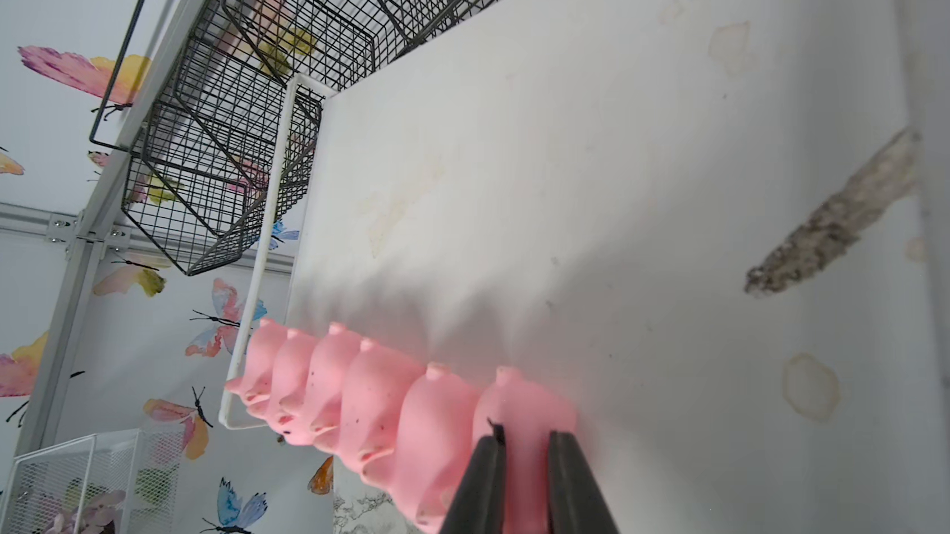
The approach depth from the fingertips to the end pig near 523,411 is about 6mm.
